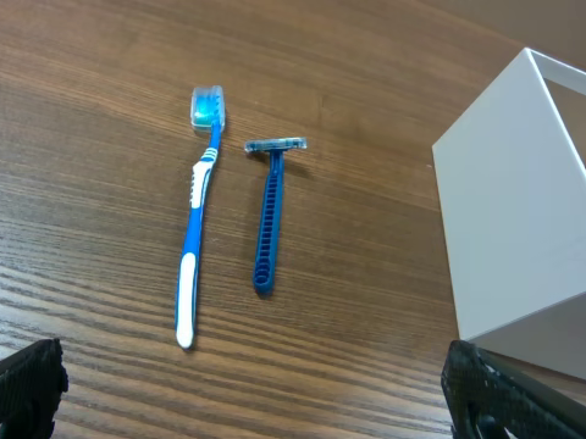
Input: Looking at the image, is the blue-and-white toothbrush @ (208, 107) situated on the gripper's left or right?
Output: That's left.
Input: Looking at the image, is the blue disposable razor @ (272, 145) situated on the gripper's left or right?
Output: That's right.
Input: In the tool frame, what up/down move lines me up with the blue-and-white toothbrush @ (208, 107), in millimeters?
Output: Move the gripper 20 mm up.
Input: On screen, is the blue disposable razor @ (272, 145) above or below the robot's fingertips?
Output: In the frame, the blue disposable razor @ (272, 145) is above the robot's fingertips.
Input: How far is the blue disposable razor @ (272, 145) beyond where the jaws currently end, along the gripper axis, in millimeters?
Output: 201 mm ahead.
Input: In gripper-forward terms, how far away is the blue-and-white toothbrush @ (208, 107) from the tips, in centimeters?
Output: 21.8 cm from the fingertips.
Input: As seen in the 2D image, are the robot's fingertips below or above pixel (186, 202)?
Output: The robot's fingertips appear below pixel (186, 202) in the 2D image.
